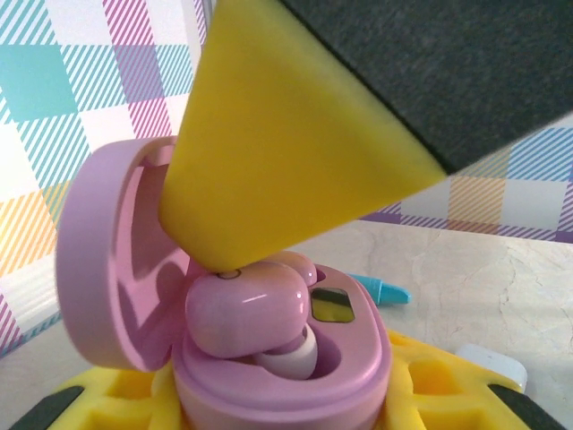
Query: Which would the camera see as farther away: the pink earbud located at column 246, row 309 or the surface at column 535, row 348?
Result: the surface at column 535, row 348
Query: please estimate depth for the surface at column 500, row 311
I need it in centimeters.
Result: about 41.4 cm
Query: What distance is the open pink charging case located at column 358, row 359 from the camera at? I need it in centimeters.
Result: about 5.7 cm
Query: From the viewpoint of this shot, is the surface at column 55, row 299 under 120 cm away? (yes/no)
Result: yes
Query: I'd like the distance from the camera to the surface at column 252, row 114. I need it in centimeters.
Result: about 4.0 cm
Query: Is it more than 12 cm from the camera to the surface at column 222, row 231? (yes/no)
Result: no
